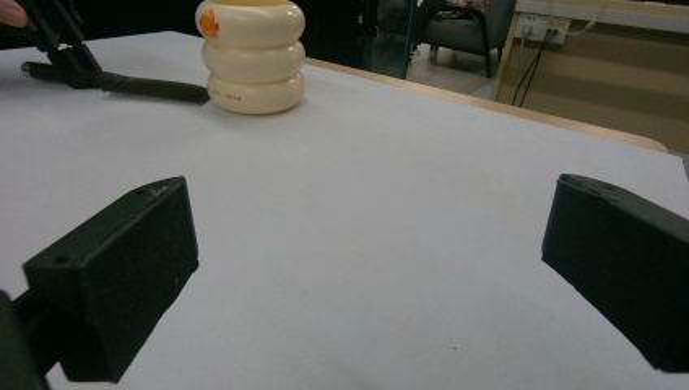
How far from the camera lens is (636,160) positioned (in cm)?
32.0

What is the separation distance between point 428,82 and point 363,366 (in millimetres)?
3038

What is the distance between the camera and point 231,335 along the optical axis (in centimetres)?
15.6

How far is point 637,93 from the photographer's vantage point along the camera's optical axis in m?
1.211

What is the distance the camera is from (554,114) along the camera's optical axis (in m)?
1.372

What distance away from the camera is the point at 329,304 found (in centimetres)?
17.2

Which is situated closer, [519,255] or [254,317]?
[254,317]

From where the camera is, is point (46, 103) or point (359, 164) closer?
point (359, 164)

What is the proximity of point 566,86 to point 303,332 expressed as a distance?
151.1 centimetres

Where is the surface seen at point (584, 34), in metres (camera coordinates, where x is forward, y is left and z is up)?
(1.235, -0.846, 0.563)

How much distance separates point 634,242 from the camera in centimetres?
7.0

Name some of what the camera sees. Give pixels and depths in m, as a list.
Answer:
- comb [153, 88]: 0.382 m
- cup [251, 56]: 0.324 m

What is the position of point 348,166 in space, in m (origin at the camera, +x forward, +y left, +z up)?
(0.285, -0.004, 0.023)

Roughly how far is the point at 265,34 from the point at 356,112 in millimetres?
121

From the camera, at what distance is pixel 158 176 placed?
25.8cm

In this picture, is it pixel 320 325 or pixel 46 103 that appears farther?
pixel 46 103

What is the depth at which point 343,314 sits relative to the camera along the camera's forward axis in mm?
168

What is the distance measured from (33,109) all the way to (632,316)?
472 mm
